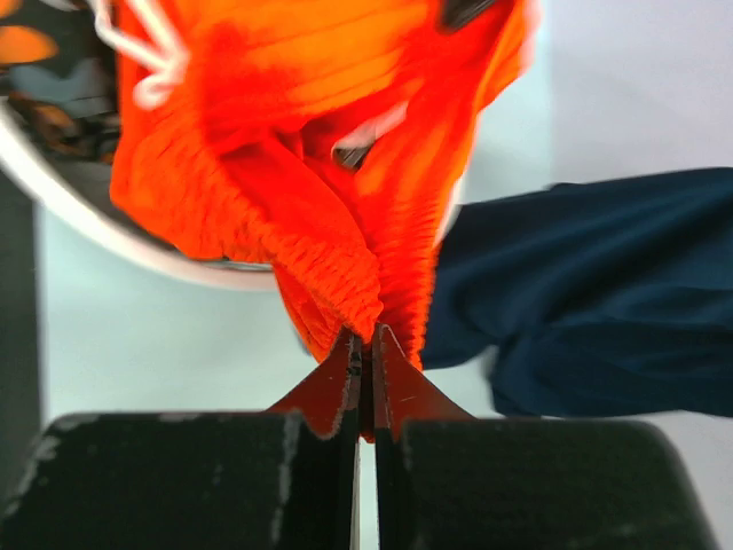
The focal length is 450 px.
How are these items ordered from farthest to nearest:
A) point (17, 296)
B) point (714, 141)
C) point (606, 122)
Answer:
1. point (606, 122)
2. point (714, 141)
3. point (17, 296)

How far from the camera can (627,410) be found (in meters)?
0.603

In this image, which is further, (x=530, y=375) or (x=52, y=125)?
(x=530, y=375)

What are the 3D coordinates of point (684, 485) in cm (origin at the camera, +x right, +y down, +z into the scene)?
(2.2, 1.5, 3.1)

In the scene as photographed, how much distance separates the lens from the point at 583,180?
2.297 ft

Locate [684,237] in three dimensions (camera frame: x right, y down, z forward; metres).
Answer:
(0.208, -0.023, 0.289)

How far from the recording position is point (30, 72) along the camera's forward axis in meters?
0.207

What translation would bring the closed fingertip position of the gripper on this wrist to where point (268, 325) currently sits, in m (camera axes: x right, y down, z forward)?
(-0.099, 0.035, 0.294)

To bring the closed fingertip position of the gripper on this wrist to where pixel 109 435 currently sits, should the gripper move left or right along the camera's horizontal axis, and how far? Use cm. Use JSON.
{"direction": "left", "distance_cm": 1.8}

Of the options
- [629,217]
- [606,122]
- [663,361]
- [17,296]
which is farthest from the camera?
[606,122]

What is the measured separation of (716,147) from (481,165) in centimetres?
29.1

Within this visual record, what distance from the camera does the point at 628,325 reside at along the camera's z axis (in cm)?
44.2

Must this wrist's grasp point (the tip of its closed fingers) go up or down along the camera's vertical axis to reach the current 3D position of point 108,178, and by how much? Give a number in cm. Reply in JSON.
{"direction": "up", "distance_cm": 7.2}

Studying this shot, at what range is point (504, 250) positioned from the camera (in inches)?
13.77

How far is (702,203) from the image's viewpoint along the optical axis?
0.871ft

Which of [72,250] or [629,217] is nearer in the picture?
[629,217]

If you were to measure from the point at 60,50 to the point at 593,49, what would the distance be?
2.370 feet

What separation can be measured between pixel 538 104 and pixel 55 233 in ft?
2.244

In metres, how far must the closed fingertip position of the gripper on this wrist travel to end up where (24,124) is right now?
0.201

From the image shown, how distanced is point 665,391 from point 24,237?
673 mm

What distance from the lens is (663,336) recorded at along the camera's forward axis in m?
0.429

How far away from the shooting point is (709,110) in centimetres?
56.0

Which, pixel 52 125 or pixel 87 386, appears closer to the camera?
pixel 52 125

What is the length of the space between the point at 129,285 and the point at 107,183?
140 mm

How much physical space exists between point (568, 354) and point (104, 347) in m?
0.513

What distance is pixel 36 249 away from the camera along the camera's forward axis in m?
0.338

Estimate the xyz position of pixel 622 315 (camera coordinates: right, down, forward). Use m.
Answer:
(0.215, 0.036, 0.373)
